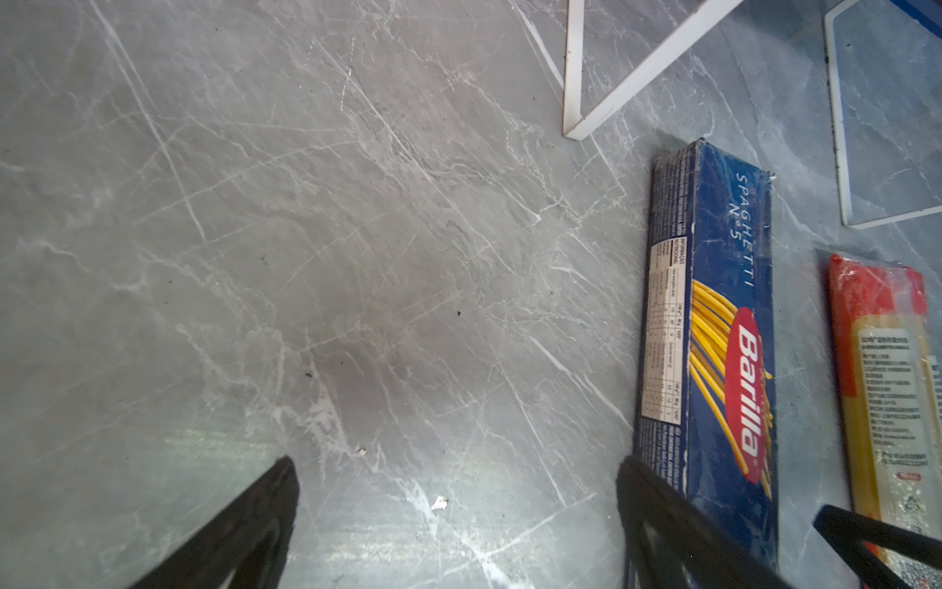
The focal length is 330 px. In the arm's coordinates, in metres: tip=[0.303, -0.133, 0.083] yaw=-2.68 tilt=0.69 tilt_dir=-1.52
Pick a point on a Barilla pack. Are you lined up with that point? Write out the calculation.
Barilla pack: at (704, 432)
Going straight down, the gripper lands at: (409, 424)
Offset right in the picture ≈ 0.145 m
Offset up in the picture ≈ -0.006 m
Picture right, in the arm's axes = (cos(yaw), sin(yaw)) = (cos(-2.68), sin(-2.68)) = (-0.895, -0.445)
Picture up, in the arm's axes = (-sin(yaw), cos(yaw)) = (0.445, -0.895)
Move = offset right × picture right + offset up × picture up = 0.145 × (-0.895, -0.445) + (-0.006) × (0.445, -0.895) = (-0.132, -0.059) m
Target = tip + move = (0.303, -0.133) + (-0.132, -0.059) = (0.171, -0.192) m
Distance to move = √((-0.132)² + (-0.059)²) = 0.145 m
Lined up (within 0.02 m)? 0.145 ≥ 0.02, so no
